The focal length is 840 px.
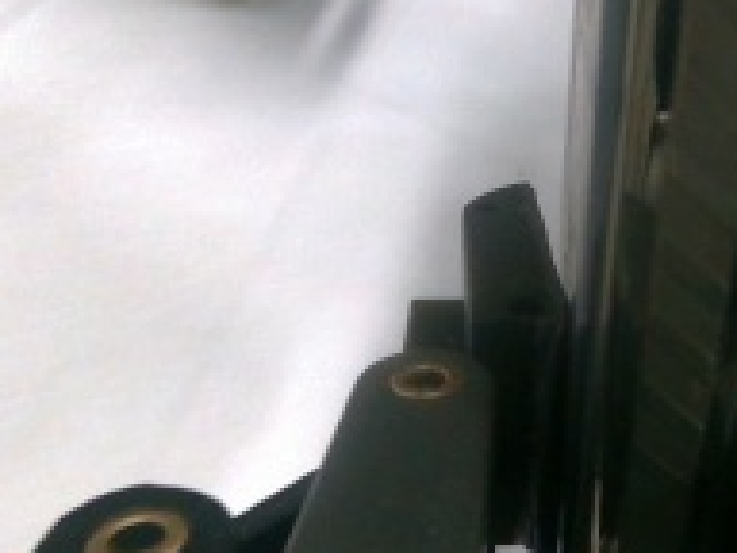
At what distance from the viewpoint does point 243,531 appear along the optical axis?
70 millimetres

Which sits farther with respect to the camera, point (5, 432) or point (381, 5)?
point (381, 5)

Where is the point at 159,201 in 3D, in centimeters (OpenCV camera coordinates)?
(-5.3, -1.9, 22.9)

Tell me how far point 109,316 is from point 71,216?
1.23 inches

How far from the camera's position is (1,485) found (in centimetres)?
16.9

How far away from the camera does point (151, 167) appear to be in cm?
23.6

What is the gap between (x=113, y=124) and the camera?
242 millimetres

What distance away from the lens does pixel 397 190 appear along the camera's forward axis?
0.263 metres

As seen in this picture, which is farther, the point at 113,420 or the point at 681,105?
the point at 113,420

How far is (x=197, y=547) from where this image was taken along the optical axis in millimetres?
65

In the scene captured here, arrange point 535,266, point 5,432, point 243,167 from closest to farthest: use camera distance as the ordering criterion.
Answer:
point 535,266
point 5,432
point 243,167

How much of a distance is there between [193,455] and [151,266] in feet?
0.173

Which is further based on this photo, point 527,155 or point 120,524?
point 527,155

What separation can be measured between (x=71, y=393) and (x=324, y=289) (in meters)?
0.069

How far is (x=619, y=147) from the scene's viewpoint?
61 mm

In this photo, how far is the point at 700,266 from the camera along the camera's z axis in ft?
0.202

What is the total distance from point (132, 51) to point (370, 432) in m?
0.218

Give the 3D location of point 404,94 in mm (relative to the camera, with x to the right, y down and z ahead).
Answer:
(14, -63, 298)

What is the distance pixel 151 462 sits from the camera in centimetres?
18.0

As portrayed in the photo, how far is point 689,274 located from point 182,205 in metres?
0.185

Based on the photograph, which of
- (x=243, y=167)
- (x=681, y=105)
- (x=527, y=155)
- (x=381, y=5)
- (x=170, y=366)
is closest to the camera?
(x=681, y=105)

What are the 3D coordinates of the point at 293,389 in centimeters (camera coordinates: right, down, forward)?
(-1.7, 2.7, 20.2)

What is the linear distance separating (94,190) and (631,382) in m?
0.185
